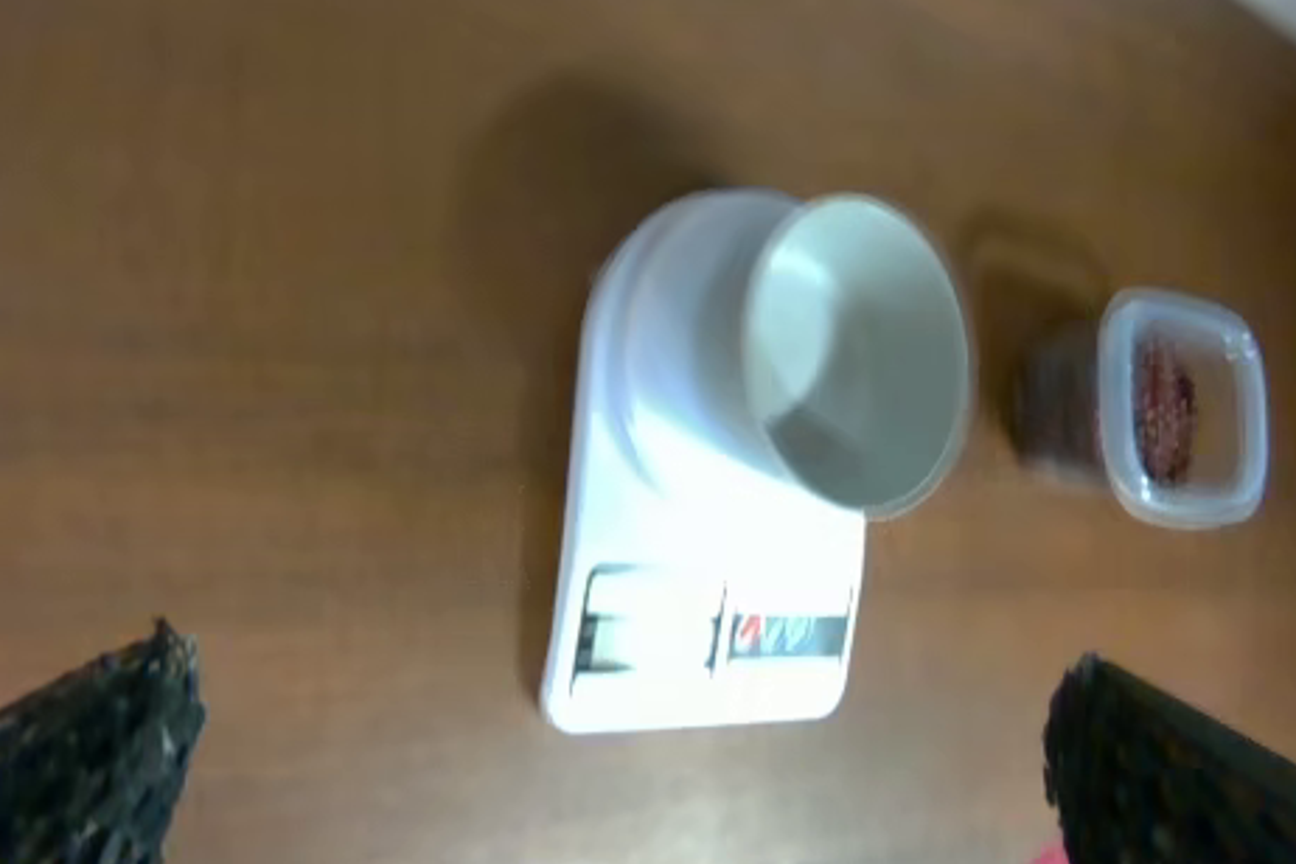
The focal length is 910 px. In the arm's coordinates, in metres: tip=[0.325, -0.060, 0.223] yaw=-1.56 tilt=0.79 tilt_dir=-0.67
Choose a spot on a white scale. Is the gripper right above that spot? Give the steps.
White scale: pixel (708, 587)
Where the gripper would land: (233, 557)
Offset right in the picture ≈ 0.180 m
Offset up in the picture ≈ -0.015 m
Picture right, in the arm's axes = (cos(yaw), sin(yaw)) = (cos(-1.56), sin(-1.56)) = (0.011, -1.000)
Picture up, in the arm's axes = (-sin(yaw), cos(yaw)) = (1.000, 0.011)
Move = offset right * picture right + offset up * picture up = 0.180 * (0.011, -1.000) + (-0.015) * (1.000, 0.011) = (-0.013, -0.180) m
Goal = tip + move = (0.325, -0.060) + (-0.013, -0.180) = (0.312, -0.240) m
Length of the move = sqrt((-0.013)^2 + (-0.180)^2) = 0.180 m
Lined up (within 0.02 m)? 0.180 >= 0.02, so no
